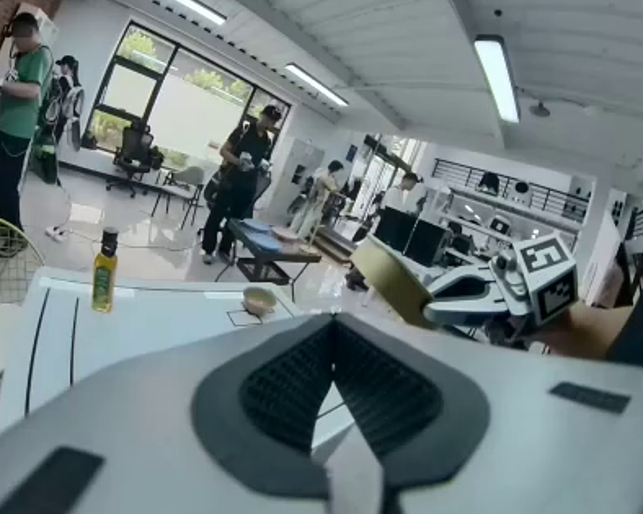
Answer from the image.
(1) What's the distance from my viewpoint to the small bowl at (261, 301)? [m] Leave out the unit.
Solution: 0.82
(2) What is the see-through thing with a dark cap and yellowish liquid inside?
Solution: A glass bottle
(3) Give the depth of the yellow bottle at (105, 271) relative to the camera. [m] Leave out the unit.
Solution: 0.46
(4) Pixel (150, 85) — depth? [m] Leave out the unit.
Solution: 2.96
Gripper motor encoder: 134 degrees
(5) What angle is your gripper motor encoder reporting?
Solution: 134 degrees
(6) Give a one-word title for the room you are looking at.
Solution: Workshop
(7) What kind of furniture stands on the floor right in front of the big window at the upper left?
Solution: It is a black office chair on a wheeled base.
